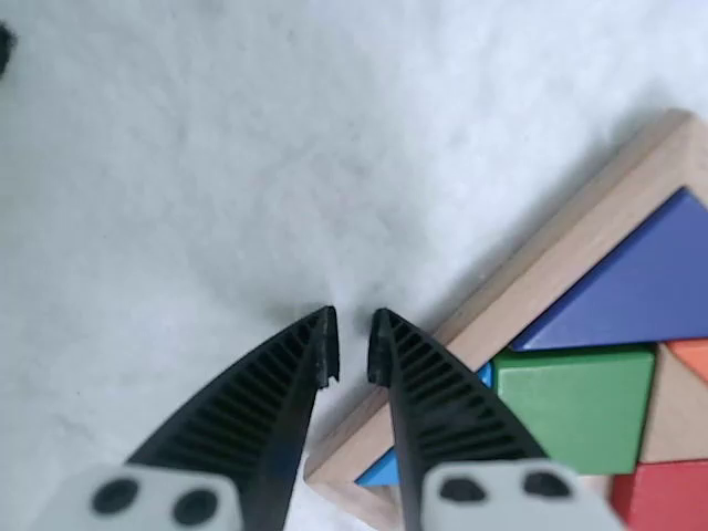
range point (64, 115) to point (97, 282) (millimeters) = 39
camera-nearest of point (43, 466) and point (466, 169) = point (466, 169)
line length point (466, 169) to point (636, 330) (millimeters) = 51
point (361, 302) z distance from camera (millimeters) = 123
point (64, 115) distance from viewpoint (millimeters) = 106
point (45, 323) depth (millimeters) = 124
